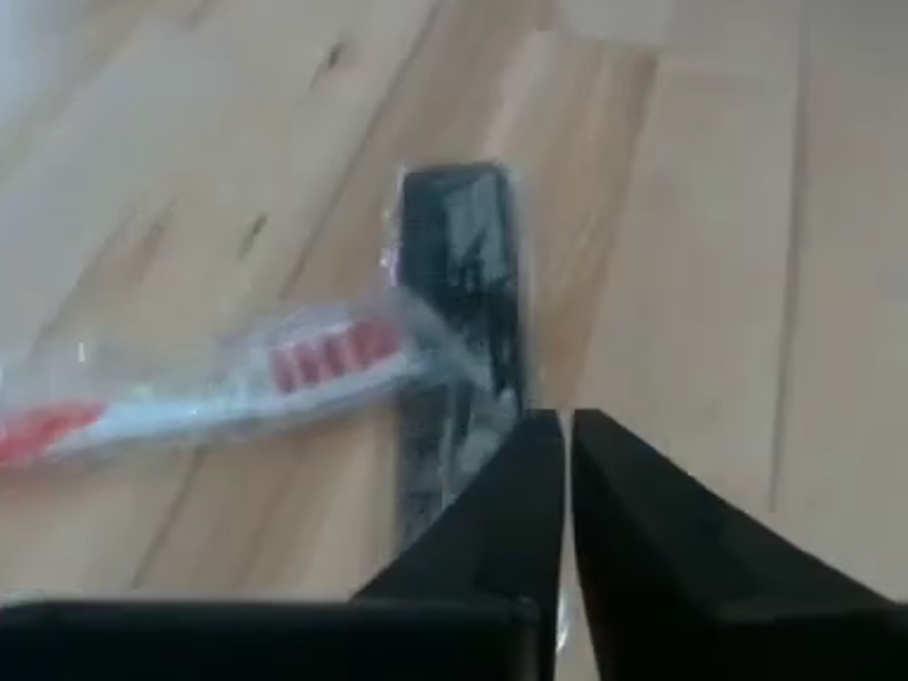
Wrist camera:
From the viewpoint of this photo, the black comb seen at (459,308) is 7 inches away.
To grasp the black comb seen at (459,308), the jaws have to slide left.
